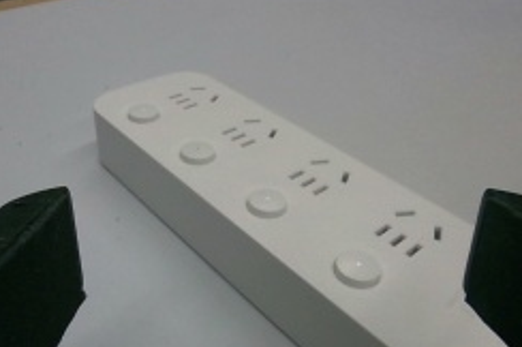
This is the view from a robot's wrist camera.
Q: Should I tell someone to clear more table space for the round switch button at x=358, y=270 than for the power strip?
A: No
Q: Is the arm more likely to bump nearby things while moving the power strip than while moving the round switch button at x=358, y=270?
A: Yes
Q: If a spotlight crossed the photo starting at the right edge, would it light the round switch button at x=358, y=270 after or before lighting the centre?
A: Before
